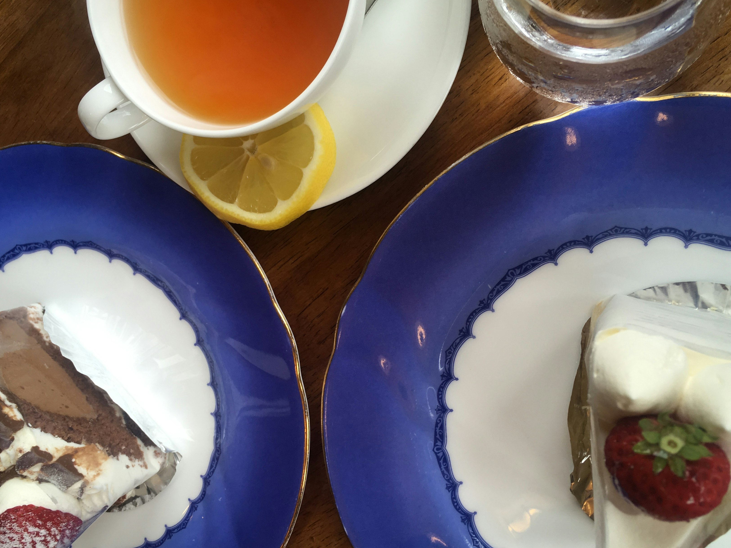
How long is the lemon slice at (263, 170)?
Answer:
My estimate is 5.3 centimeters.
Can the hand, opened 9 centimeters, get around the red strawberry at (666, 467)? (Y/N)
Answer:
Y
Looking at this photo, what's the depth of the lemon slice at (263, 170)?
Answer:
About 25.8 centimeters from the camera.
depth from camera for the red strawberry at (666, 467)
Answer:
20.8 centimeters or so.
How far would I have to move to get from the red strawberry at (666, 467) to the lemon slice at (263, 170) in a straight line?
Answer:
approx 16.4 centimeters
